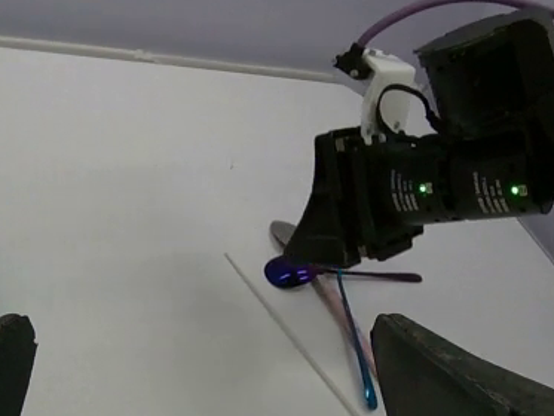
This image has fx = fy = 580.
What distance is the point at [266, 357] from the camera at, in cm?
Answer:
52 cm
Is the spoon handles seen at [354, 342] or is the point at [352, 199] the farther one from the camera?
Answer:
The spoon handles seen at [354, 342]
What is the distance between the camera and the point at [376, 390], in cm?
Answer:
55 cm
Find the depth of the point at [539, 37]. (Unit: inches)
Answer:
13 in
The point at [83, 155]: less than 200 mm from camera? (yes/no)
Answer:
No
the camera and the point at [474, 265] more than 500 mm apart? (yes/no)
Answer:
Yes
